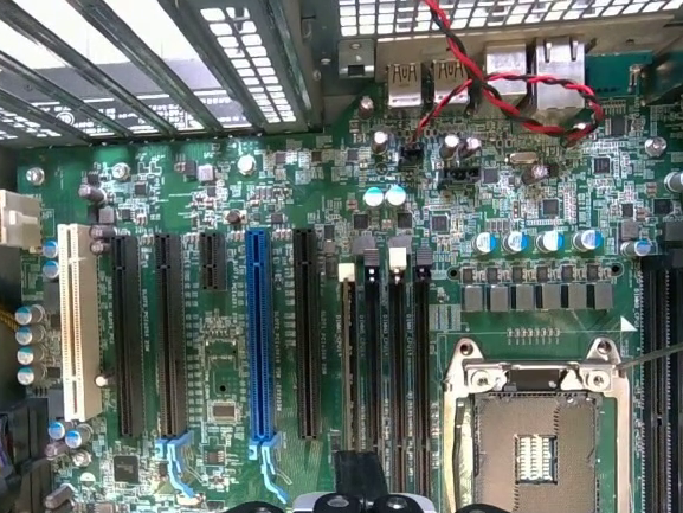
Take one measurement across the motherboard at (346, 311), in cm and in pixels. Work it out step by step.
True span ≈ 26.6 cm
Edge pixels: (46, 315), (649, 308)
Span in the image = sqrt((649 - 46)^2 + (315 - 308)^2) = 603 px
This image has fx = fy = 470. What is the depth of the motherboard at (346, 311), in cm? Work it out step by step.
Depth = focal length * true span / span in the image = 470 * 26.6 / 603 = 20.7 cm
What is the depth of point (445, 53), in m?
0.175
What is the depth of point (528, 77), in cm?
16.3
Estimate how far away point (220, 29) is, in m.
0.120
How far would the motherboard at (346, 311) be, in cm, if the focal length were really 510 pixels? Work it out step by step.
Depth = focal length * true span / span in the image = 510 * 26.6 / 603 = 22.5 cm
